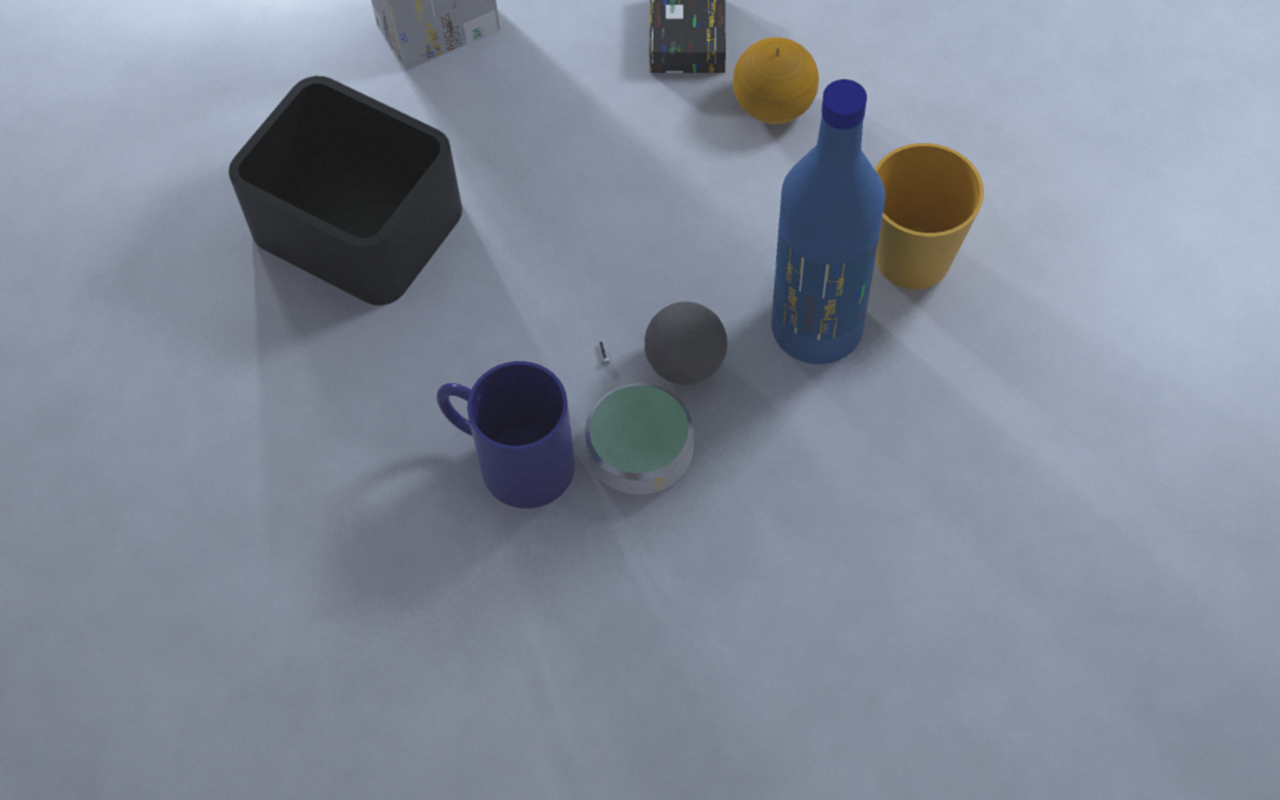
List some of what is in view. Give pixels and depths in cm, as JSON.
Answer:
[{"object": "mug", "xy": [517, 419], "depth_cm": 143.6}, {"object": "cup", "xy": [925, 205], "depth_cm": 150.4}]

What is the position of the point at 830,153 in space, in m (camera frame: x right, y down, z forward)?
(0.133, -0.172, 1.259)

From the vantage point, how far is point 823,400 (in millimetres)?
1455

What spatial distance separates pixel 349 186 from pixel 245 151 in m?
0.113

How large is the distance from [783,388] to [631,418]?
134mm

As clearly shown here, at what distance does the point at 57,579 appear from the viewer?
1.397 m

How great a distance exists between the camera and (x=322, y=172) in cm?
157.1

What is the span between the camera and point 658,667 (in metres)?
1.351

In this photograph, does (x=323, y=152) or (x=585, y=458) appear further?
(x=323, y=152)

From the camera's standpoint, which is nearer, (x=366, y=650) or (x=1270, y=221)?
(x=366, y=650)

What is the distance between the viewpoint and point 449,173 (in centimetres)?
148.6

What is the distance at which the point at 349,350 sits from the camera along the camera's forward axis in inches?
58.60

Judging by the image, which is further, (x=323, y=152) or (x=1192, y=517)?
(x=323, y=152)

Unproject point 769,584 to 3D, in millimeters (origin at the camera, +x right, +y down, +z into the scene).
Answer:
(99, 141, 1381)

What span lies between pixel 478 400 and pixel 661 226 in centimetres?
26.7

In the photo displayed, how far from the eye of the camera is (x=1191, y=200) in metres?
1.538

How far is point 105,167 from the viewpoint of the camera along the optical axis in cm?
158.3

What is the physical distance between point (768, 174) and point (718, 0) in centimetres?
17.7
